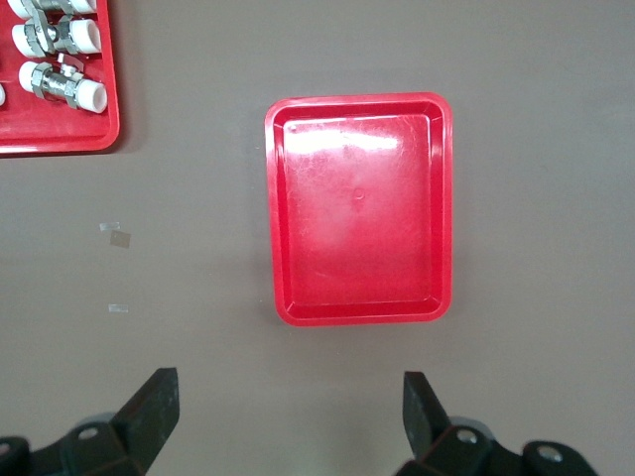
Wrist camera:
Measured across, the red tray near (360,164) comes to 262 mm.
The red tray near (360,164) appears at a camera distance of 574 mm.
